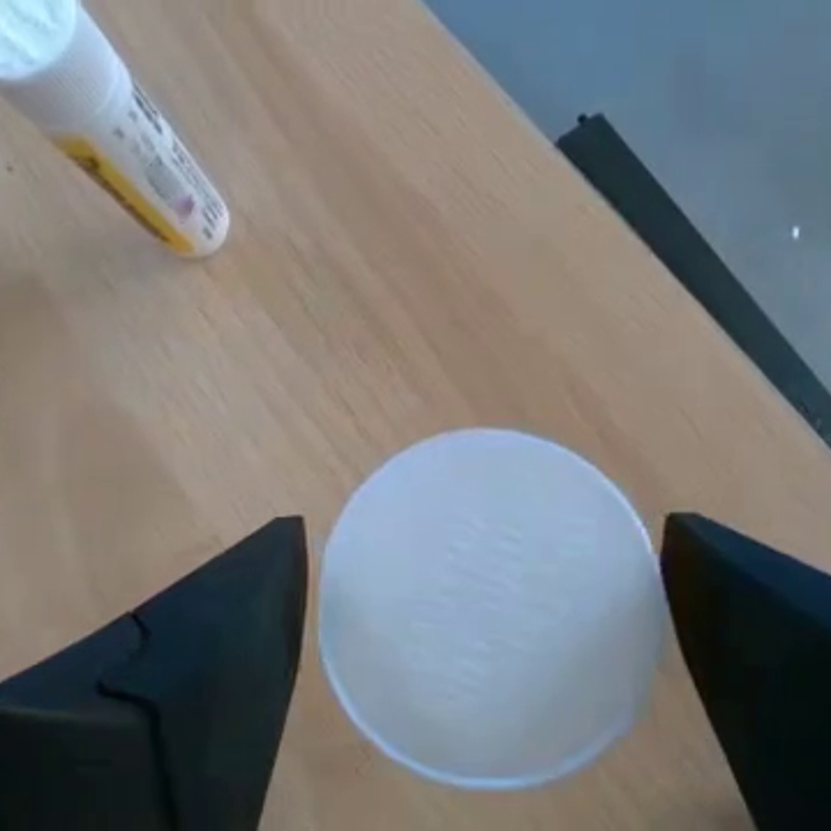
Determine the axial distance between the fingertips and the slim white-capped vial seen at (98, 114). about 1.3 inches
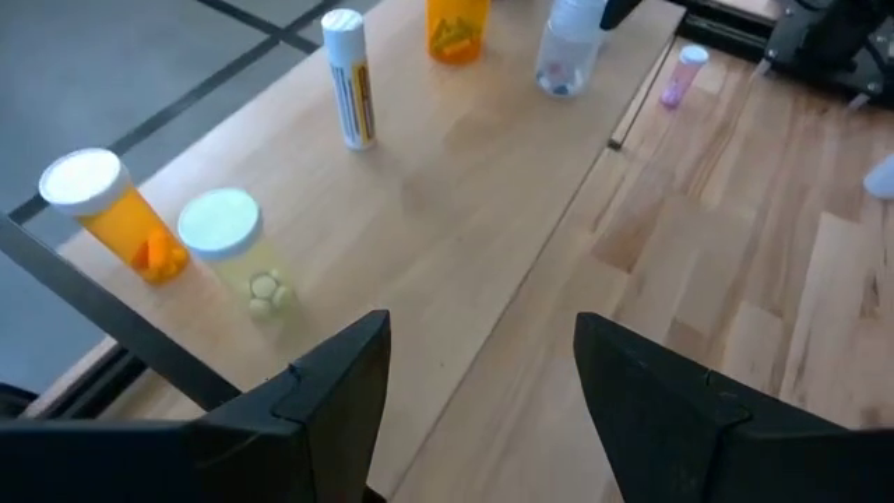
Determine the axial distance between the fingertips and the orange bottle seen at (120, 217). about 2.7 inches
